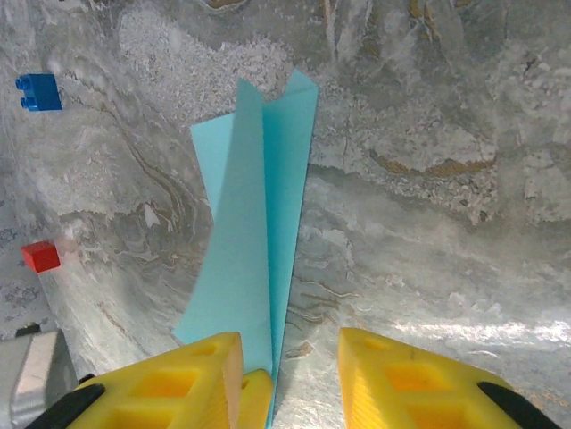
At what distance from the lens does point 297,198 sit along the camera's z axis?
156 mm

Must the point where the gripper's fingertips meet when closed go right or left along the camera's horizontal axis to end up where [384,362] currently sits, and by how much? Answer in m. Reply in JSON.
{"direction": "right", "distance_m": 0.019}

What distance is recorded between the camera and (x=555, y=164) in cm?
9.1

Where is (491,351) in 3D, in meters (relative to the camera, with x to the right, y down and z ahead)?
(0.069, 0.046, 0.116)

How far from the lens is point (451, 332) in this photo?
0.123 metres

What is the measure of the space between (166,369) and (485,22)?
4.59 inches

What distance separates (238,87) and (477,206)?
11.0 cm

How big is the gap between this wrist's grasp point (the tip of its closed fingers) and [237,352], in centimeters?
1.5

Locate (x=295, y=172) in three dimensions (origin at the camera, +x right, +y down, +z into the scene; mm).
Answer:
(4, -18, 152)

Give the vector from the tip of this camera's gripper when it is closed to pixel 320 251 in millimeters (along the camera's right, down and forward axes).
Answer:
(14, -19, 62)

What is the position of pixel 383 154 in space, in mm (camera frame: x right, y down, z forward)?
(34, -21, 123)

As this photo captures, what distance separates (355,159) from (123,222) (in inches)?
9.29

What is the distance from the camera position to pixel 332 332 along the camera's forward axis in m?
0.163

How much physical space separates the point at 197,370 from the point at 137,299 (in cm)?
28.4

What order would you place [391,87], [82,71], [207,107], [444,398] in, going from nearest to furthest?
[444,398] → [391,87] → [207,107] → [82,71]

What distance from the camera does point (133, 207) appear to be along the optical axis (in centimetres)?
27.5

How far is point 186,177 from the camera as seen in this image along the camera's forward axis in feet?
0.696

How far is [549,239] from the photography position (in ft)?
0.317

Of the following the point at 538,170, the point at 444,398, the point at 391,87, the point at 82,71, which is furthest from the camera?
the point at 82,71

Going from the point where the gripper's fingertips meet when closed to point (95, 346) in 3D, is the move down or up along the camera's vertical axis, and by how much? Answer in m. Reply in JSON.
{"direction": "down", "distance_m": 0.151}

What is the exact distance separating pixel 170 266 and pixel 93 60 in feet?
0.535

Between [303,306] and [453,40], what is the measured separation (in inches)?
4.97

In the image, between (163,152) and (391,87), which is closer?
(391,87)

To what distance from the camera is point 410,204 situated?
4.76 inches

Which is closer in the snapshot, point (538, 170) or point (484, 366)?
point (538, 170)

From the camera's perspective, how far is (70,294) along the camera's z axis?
505mm

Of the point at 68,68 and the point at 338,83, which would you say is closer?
the point at 338,83
